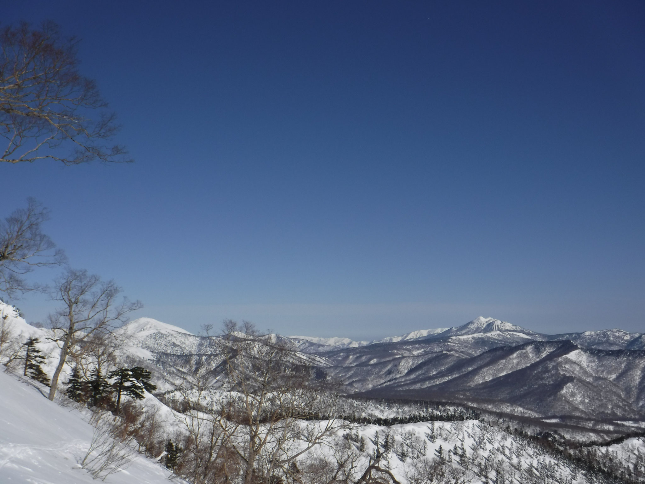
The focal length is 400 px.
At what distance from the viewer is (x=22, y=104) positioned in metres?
8.41

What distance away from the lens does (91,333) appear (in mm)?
24094

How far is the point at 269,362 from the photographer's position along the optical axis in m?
17.2

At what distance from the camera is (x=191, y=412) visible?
60.8 ft

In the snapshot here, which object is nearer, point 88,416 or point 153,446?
point 88,416

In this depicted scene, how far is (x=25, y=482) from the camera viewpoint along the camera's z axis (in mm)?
4910

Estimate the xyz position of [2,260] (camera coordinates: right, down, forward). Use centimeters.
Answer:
(-1141, 66, 1436)

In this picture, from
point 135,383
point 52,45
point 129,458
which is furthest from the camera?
point 135,383

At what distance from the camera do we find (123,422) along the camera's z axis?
20547 mm

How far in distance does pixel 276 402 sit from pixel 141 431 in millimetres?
12682

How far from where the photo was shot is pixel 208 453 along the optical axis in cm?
2125

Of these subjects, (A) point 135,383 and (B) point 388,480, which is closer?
(B) point 388,480

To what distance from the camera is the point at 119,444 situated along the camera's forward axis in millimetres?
11164

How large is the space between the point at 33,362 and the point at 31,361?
4962 mm

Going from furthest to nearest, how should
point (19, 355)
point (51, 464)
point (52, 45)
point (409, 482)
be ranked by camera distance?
point (19, 355) > point (409, 482) > point (52, 45) > point (51, 464)

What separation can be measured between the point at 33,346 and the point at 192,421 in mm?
27612

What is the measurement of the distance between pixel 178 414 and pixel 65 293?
29390 mm

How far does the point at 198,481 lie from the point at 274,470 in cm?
344

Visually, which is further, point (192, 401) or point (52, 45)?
point (192, 401)

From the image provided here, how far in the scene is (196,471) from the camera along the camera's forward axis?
53.9 ft

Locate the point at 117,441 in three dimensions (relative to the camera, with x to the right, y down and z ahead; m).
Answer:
(-5.72, 5.58, 11.27)

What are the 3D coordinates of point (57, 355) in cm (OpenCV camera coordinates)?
(-3660, 1562, 5559)

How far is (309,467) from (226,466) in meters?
6.25
